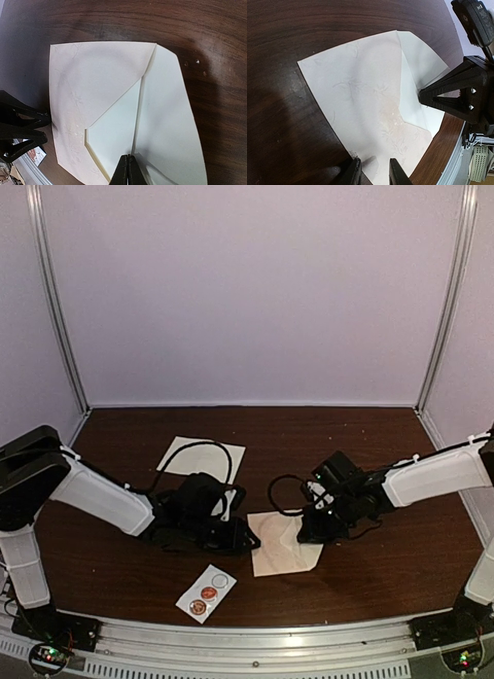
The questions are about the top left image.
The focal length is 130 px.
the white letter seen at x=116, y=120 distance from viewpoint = 0.091m
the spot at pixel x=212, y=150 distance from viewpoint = 0.065m
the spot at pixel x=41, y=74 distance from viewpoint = 0.136m
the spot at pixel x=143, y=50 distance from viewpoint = 0.075m
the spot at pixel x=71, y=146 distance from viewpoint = 0.126m
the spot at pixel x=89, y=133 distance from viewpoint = 0.108m
